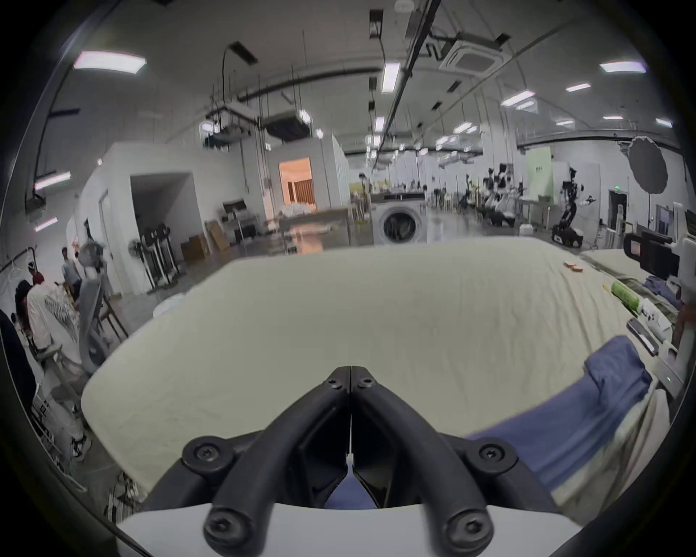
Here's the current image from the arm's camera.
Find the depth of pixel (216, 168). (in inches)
181.8 inches
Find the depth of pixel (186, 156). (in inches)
136.1 inches
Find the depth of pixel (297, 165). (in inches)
248.8 inches
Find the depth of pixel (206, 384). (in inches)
11.6 inches
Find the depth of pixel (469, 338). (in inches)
14.1 inches
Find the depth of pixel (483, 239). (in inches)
39.6 inches
